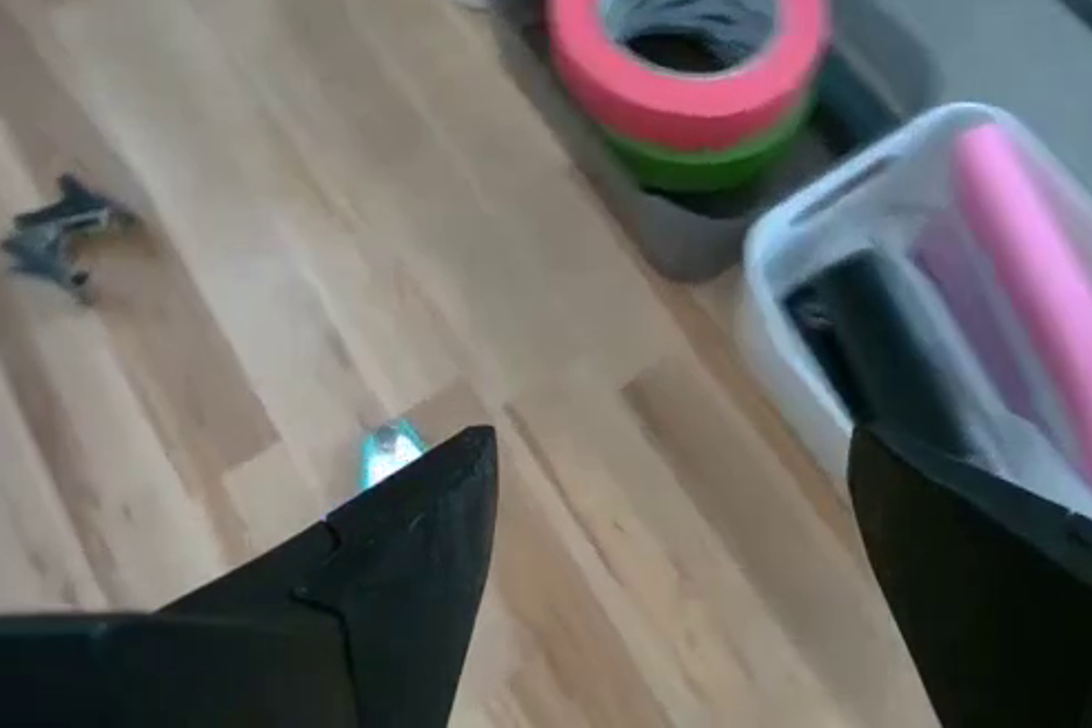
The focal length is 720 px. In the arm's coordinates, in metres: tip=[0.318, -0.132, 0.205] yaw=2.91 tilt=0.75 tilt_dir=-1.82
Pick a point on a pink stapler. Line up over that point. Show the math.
Pink stapler: pixel (1059, 307)
Where the gripper would land: (630, 562)
Offset right in the picture ~ 0.165 m
Offset up in the picture ~ 0.090 m
Picture right, in the arm's axes = (cos(yaw), sin(yaw)) = (cos(2.91), sin(2.91)) = (-0.973, 0.230)
Picture up, in the arm's axes = (-sin(yaw), cos(yaw)) = (-0.230, -0.973)
Move = offset right * picture right + offset up * picture up = 0.165 * (-0.973, 0.230) + 0.090 * (-0.230, -0.973) = (-0.181, -0.050) m
Goal = tip + move = (0.318, -0.132) + (-0.181, -0.050) = (0.137, -0.182) m
Distance to move = sqrt((-0.181)**2 + (-0.050)**2) = 0.188 m
Lined up before the move (within 0.02 m)? 0.188 >= 0.02, so no
